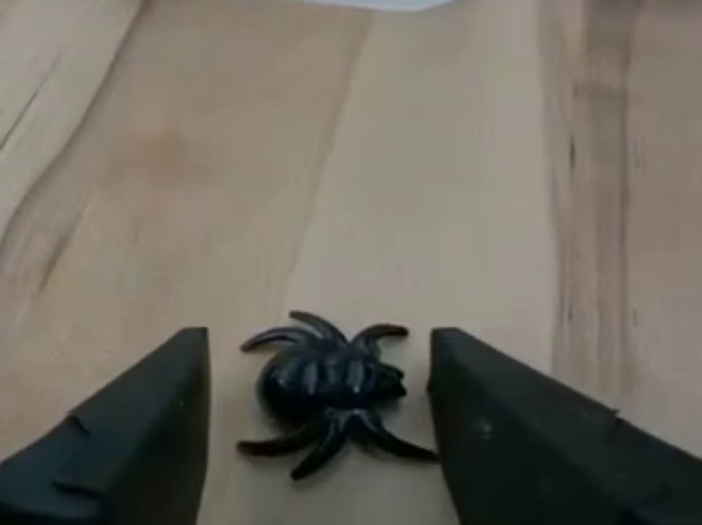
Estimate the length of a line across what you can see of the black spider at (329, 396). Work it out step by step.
True span: about 2.1 cm
Endpoints: (318, 317), (337, 449)
Span in pixels = sqrt((337 - 318)^2 + (449 - 317)^2) = 133 px
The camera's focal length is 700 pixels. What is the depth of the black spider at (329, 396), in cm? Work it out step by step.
Depth = focal length * true span / span in pixels = 700 * 2.1 / 133 = 11.1 cm
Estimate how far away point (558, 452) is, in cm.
6.9
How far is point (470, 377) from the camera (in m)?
0.088
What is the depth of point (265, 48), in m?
0.154
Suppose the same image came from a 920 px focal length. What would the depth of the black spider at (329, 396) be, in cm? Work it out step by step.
Depth = focal length * true span / span in pixels = 920 * 2.1 / 133 = 14.5 cm
